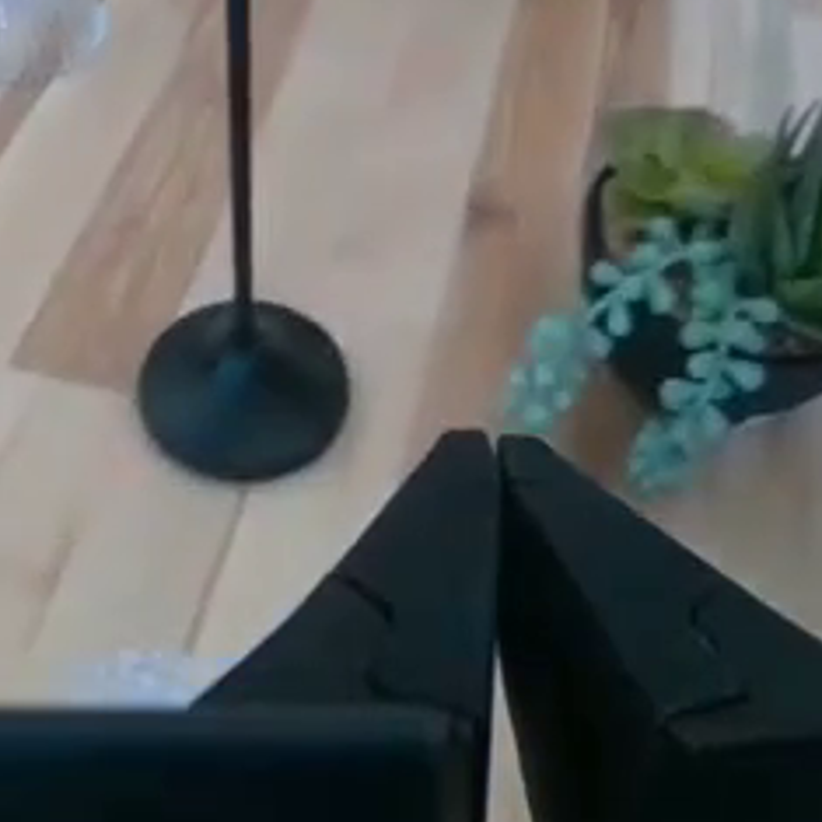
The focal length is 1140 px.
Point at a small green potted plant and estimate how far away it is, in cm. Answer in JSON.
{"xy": [778, 246], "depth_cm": 31.6}
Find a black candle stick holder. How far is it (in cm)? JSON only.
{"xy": [239, 383], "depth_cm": 35.4}
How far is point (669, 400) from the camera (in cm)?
32.6
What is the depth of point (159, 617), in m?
0.317
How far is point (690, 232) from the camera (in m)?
0.340
